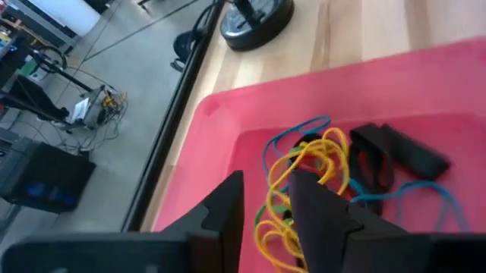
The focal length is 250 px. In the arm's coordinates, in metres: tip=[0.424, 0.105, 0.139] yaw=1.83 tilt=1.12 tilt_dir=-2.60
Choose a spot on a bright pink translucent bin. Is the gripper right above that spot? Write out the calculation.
Bright pink translucent bin: pixel (418, 90)
Where the gripper would land: (338, 250)
Offset right in the image ≈ 0.094 m
Offset up in the image ≈ 0.093 m
Image right, in the arm's axes = (cos(yaw), sin(yaw)) = (cos(1.83), sin(1.83)) = (-0.256, 0.967)
Image up, in the arm's axes = (-sin(yaw), cos(yaw)) = (-0.967, -0.256)
Move = offset right · image right + offset up · image up = 0.094 · (-0.256, 0.967) + 0.093 · (-0.967, -0.256) = (-0.114, 0.067) m
New position = tip + move = (0.424, 0.105) + (-0.114, 0.067) = (0.310, 0.172) m
Distance to move = √((-0.114)² + 0.067²) = 0.132 m
Lined up (within 0.02 m)? 0.132 ≥ 0.02, so no
